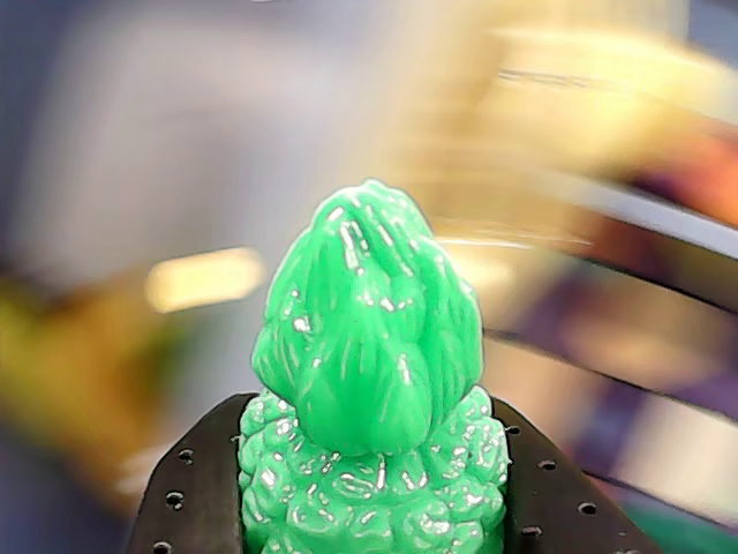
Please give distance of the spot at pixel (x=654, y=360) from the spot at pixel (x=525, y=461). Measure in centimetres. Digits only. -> 28.4
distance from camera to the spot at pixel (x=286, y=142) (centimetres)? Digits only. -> 34.8
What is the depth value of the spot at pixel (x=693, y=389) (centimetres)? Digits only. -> 36.6
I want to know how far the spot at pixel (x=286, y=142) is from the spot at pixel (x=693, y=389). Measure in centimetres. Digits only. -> 23.1
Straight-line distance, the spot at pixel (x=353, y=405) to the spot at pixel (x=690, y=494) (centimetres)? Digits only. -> 33.2
